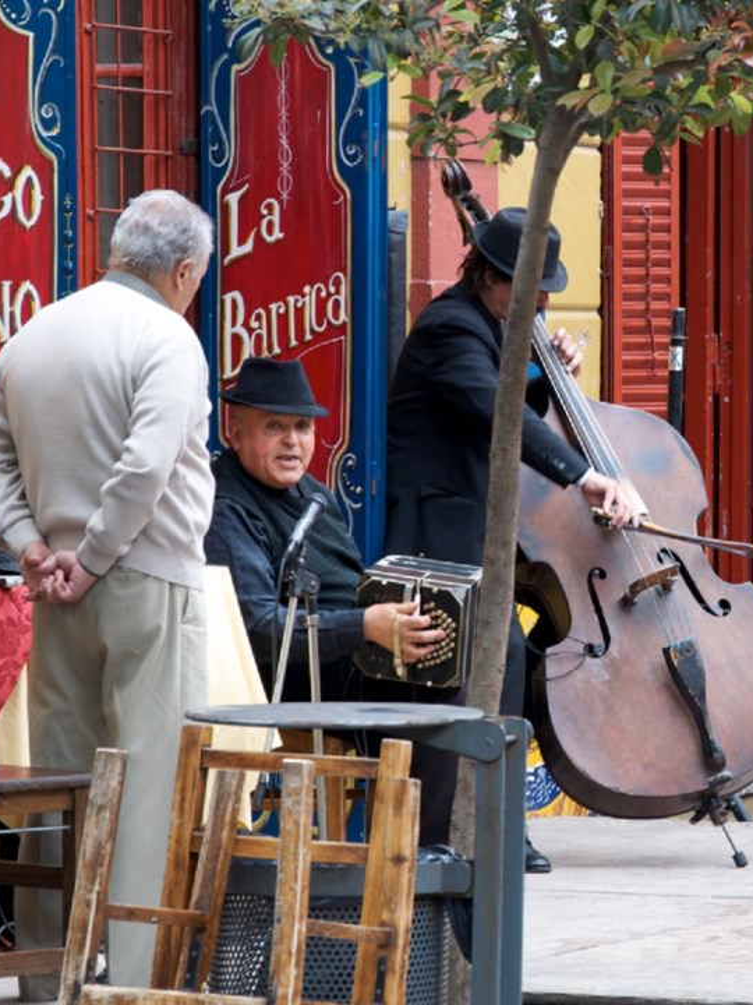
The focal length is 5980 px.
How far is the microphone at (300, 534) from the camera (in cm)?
1266.0
